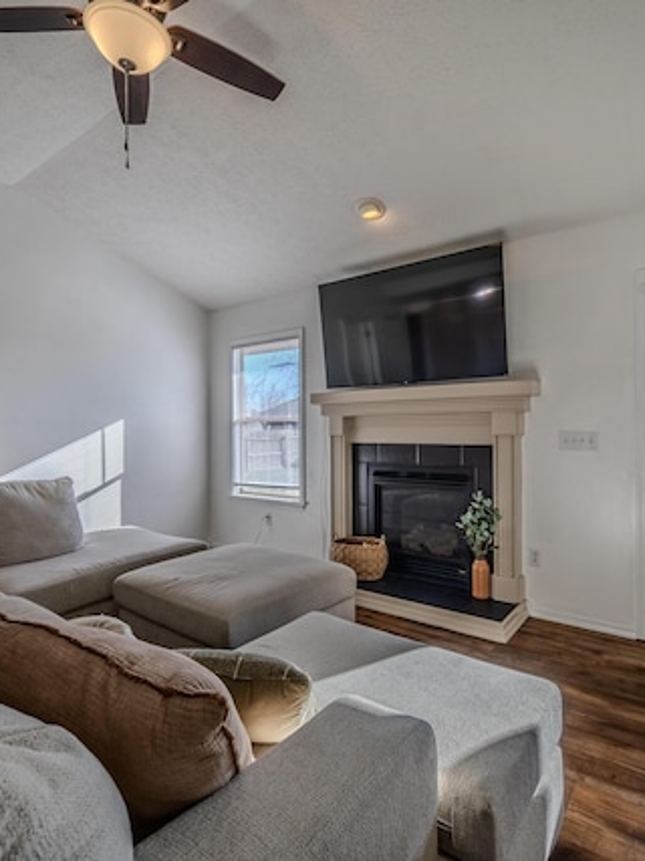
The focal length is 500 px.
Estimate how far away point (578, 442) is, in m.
2.844
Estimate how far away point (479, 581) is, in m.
3.045
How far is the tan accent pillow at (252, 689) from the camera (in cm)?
98.2
